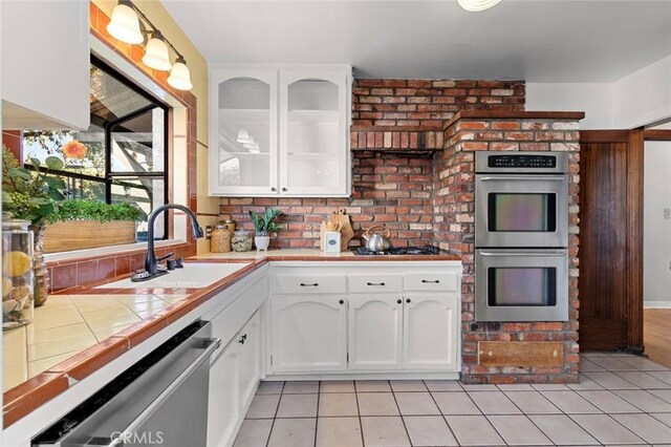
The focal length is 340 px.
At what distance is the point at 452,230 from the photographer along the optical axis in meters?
2.50

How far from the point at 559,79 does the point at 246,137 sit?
8.77 feet

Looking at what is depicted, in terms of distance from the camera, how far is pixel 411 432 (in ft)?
5.97

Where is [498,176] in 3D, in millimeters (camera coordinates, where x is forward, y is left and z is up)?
(2301, -1099, 314)

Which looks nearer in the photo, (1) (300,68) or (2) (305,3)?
(2) (305,3)

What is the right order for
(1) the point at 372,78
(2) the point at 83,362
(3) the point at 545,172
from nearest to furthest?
1. (2) the point at 83,362
2. (3) the point at 545,172
3. (1) the point at 372,78

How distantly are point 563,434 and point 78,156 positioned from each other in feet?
9.12

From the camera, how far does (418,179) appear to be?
297 cm

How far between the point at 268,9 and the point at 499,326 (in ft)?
8.24

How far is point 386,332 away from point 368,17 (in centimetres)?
202

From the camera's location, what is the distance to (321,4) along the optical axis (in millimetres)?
1939

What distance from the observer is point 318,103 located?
8.91 ft

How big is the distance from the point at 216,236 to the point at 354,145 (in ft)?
4.25

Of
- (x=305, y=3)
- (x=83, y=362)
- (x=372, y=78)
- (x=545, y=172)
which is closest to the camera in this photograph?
(x=83, y=362)

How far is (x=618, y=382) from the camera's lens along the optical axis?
2391 millimetres

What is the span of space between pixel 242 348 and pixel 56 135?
129cm

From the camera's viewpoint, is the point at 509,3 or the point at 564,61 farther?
the point at 564,61

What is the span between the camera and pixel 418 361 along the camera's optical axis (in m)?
2.37

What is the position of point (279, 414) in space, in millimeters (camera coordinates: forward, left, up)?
(1988, 327, -1114)

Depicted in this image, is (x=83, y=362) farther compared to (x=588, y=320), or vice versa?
(x=588, y=320)

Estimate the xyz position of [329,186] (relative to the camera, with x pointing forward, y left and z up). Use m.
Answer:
(2.70, 0.05, 0.29)

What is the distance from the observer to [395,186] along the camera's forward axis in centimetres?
296

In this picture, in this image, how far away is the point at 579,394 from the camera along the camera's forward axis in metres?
2.23
